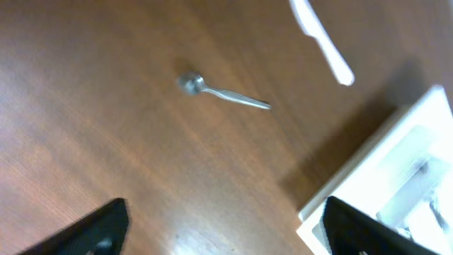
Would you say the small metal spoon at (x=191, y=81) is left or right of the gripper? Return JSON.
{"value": "left"}
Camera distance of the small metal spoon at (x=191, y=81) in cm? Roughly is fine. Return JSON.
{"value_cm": 29}
